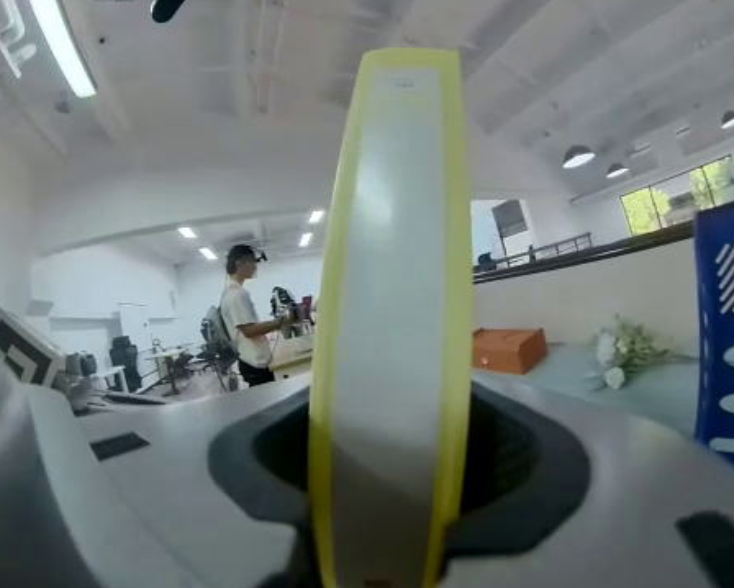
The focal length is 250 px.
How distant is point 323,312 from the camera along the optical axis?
0.253 ft

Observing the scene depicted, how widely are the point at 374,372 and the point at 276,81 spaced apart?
3.14 m

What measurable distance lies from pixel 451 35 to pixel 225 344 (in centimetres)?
362.8

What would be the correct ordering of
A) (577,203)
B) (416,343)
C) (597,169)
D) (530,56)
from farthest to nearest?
(577,203) → (597,169) → (530,56) → (416,343)

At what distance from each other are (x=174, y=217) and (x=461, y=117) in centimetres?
307.1

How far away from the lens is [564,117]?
2.88 m

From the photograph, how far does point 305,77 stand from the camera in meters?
2.07

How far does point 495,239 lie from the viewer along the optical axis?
4.77 m

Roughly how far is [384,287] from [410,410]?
37mm

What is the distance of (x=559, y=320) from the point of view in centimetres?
61.8

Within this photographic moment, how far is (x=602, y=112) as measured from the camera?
2491mm

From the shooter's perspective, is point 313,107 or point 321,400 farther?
point 313,107

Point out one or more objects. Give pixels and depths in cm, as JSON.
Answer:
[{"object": "folder", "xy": [389, 328], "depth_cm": 7.3}]

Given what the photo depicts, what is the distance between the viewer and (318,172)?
2842mm

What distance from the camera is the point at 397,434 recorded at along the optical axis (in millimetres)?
71

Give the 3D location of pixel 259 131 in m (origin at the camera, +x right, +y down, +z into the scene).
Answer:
(-1.407, -1.948, 2.607)

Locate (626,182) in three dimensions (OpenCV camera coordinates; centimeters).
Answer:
(592.0, -234.1, 344.5)

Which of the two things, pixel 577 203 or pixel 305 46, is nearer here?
pixel 305 46
